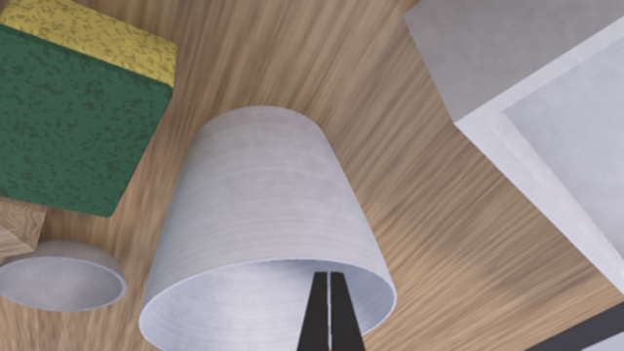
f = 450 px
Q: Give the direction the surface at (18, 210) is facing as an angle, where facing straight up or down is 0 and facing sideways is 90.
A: 90 deg
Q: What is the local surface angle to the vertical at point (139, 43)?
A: 0 deg
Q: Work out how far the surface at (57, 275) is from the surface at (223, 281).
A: 0.157 metres
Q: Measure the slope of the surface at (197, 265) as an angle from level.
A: 84 deg
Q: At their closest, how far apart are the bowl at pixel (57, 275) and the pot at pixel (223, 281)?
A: 0.079 metres
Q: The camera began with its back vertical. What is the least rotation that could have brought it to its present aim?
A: 39 deg
